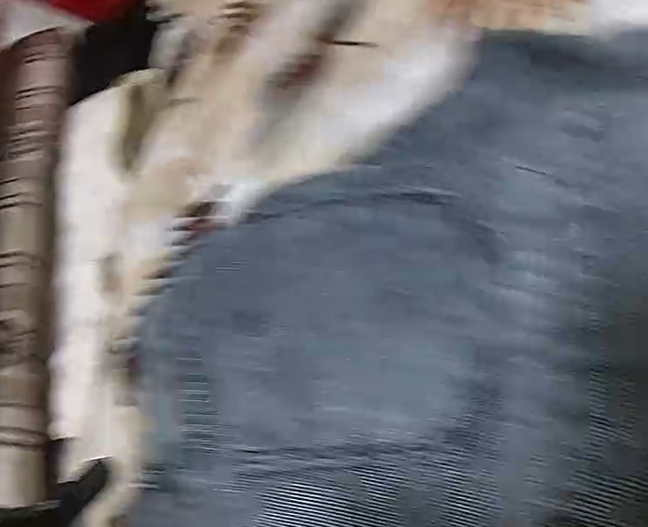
the spot at (627, 214) depth from viewpoint: 16.5 centimeters
closer to camera (the spot at (540, 79) vs the spot at (100, 321)): The spot at (540, 79)
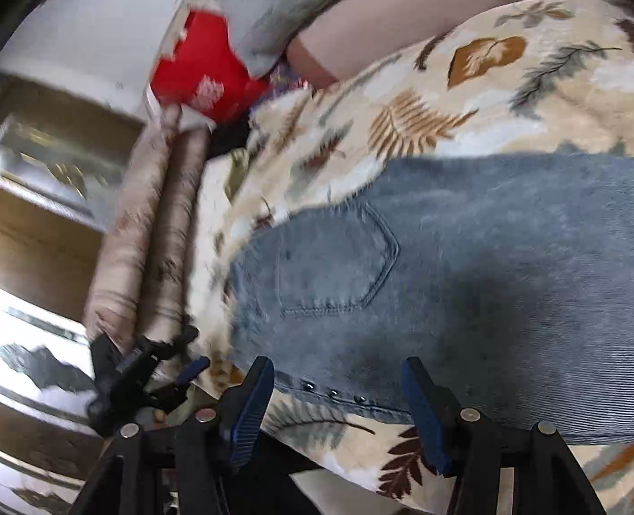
the spot at (381, 90) depth from viewpoint: 39.2 centimeters
closer to camera (the spot at (212, 285) vs the spot at (485, 376)): The spot at (485, 376)
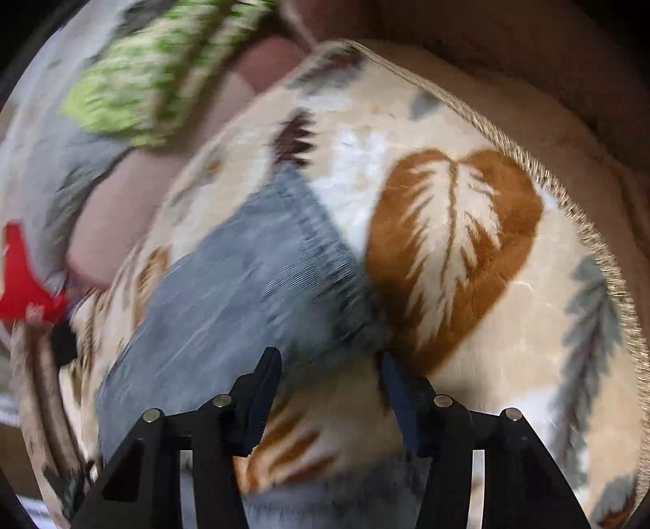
the spot at (328, 307) depth from viewpoint: 14.9 centimeters
closer to camera (the spot at (409, 212) vs the spot at (331, 165)): The spot at (409, 212)
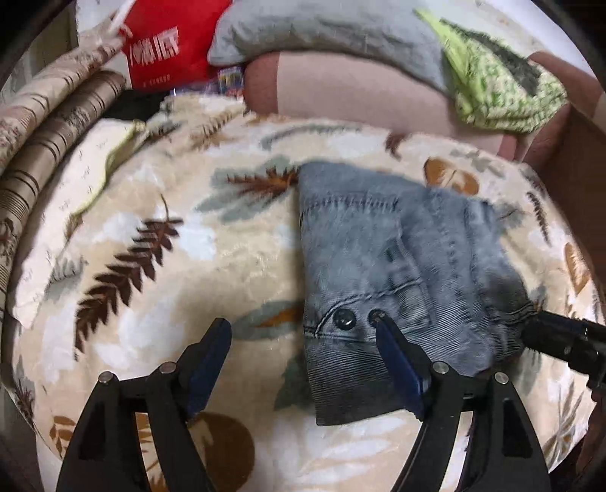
the spot at (438, 159) depth from viewpoint: 36.5 centimeters
closer to camera (the spot at (162, 104) vs the spot at (283, 152)): The spot at (283, 152)
